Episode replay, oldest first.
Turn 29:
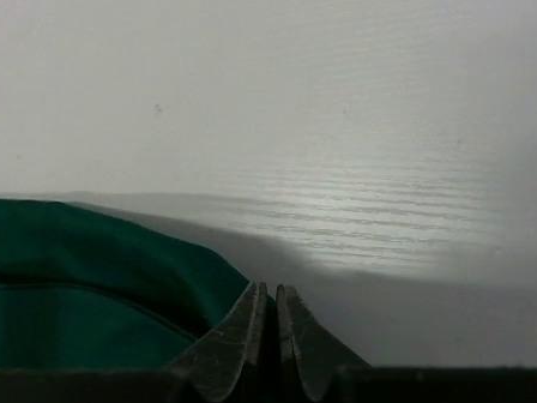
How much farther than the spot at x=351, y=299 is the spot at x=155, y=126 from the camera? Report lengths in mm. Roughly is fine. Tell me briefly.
44 mm behind.
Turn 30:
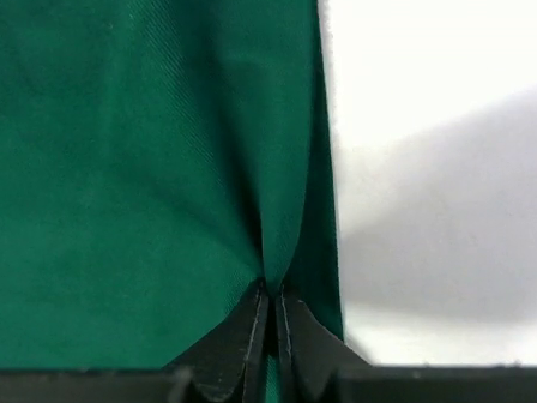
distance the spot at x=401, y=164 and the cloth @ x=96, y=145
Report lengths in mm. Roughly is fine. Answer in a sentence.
It's about 90 mm.
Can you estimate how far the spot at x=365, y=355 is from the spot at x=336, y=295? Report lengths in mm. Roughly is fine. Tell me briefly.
~27 mm
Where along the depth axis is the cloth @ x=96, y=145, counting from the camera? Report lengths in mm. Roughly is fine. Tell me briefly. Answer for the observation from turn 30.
Maybe 144 mm.
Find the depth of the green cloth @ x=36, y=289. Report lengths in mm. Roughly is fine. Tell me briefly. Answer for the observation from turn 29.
Roughly 237 mm.
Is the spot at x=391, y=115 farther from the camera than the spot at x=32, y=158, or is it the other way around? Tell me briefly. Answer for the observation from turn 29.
Probably the spot at x=32, y=158.
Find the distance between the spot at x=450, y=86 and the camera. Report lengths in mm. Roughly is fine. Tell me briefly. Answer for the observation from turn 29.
164 mm from the camera.
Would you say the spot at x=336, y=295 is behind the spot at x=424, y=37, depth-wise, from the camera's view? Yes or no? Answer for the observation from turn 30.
yes
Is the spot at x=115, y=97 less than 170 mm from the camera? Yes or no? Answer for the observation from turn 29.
no
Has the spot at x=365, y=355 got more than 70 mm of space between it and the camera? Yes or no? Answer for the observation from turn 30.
yes
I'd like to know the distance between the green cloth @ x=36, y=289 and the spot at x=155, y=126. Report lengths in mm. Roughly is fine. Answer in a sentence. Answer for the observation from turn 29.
That's roughly 104 mm.
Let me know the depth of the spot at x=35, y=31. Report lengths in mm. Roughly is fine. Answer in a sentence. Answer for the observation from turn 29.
That's 258 mm.
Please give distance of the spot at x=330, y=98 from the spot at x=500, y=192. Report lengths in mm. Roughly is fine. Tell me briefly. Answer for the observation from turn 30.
Looks like 51 mm.
